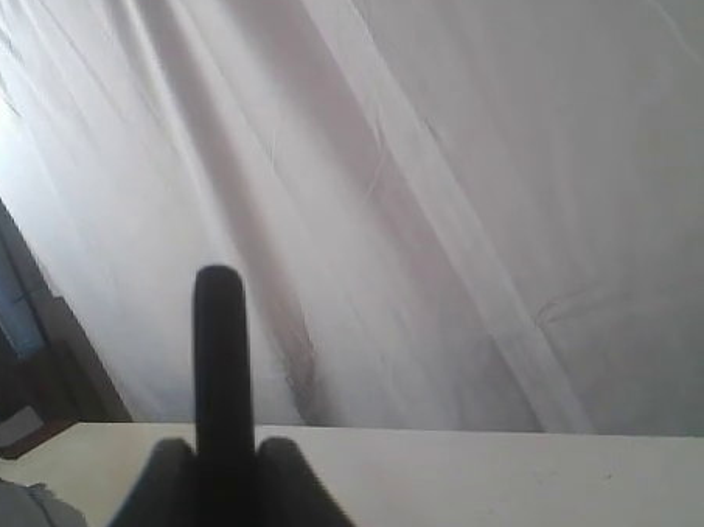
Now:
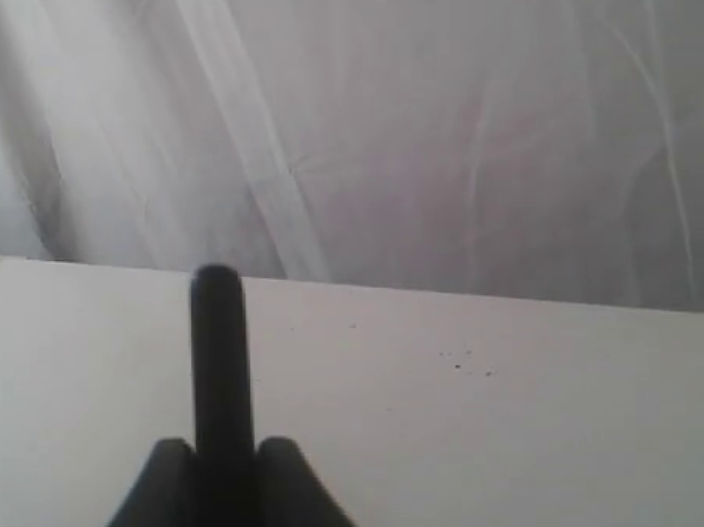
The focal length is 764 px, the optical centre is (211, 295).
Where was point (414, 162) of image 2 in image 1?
[668, 301]
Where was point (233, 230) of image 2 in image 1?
[483, 388]
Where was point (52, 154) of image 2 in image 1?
[303, 327]
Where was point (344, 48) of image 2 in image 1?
[571, 196]
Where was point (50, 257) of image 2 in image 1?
[304, 424]
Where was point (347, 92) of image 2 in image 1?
[581, 237]
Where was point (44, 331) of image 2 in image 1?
hidden
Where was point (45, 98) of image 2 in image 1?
[295, 277]
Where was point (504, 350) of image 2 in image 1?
out of view
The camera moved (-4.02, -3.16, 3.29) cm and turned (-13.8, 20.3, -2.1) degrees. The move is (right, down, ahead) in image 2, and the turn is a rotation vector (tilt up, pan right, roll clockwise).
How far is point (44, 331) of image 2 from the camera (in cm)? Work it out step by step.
Same point in image 1: hidden, so can't triangulate
Estimated depth ~ 75.7 cm
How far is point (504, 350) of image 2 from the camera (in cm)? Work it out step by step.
Same point in image 1: out of view, so can't triangulate
Estimated depth ~ 47.2 cm
